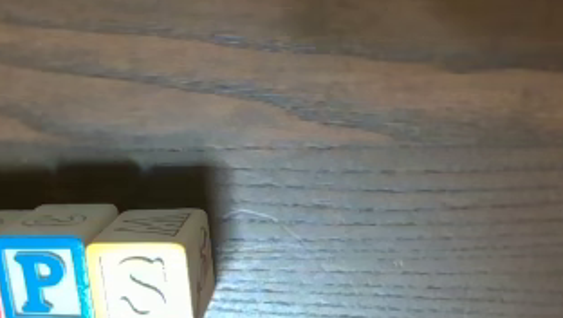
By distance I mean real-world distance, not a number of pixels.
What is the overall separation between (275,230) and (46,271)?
71 millimetres

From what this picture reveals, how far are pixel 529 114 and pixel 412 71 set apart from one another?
3.4cm

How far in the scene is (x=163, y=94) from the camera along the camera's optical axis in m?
0.180

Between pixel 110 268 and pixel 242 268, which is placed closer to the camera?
pixel 110 268

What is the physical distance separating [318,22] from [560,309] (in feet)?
0.367

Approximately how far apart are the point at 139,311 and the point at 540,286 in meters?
0.119

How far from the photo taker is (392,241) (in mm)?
184

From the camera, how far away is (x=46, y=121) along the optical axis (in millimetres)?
185

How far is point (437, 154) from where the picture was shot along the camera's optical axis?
177mm

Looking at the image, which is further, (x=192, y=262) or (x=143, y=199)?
(x=143, y=199)

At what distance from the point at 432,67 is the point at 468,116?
0.017 m

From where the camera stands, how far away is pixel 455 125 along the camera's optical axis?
174 mm

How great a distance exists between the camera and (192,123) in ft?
0.594

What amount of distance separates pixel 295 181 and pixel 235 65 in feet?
0.130

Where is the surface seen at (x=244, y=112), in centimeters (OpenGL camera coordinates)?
(-1.2, 1.4, -17.9)

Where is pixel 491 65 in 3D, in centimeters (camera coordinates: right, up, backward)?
(5.7, 2.5, -17.0)

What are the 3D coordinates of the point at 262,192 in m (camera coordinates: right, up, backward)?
(-0.006, -0.011, -0.184)

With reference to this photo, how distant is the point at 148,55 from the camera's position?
17.7cm

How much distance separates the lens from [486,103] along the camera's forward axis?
0.172 m

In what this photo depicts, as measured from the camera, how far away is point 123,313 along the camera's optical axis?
16.5 centimetres
